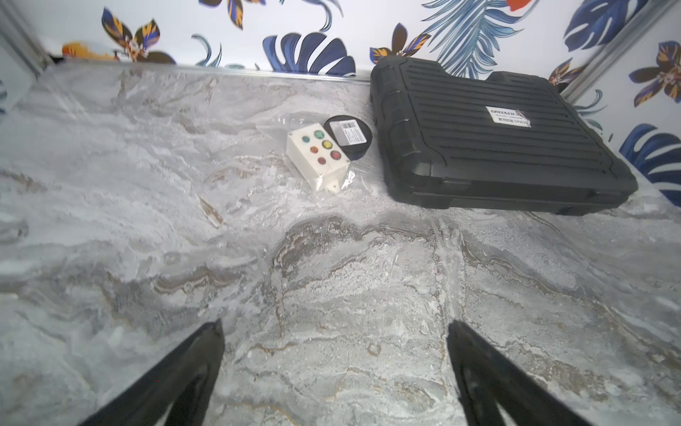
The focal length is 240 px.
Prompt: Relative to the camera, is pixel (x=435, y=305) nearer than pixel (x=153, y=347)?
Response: No.

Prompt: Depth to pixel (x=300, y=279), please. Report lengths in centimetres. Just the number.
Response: 27.3

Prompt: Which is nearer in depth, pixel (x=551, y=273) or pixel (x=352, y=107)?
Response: pixel (x=551, y=273)

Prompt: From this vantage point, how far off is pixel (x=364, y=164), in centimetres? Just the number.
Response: 38.6

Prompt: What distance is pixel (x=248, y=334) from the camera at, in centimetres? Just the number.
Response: 23.7

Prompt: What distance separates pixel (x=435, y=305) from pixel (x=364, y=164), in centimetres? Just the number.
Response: 21.3

